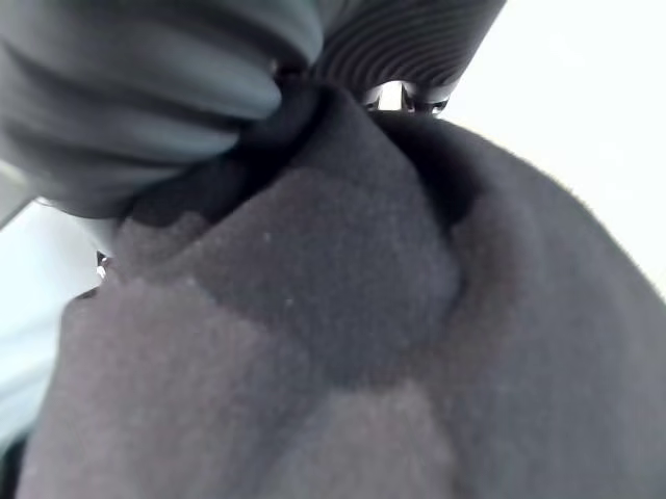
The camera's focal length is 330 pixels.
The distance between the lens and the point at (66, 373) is 6.8 cm.
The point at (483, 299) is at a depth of 7.0 cm.
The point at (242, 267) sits 6.2 cm from the camera.
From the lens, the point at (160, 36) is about 6.0 cm away.
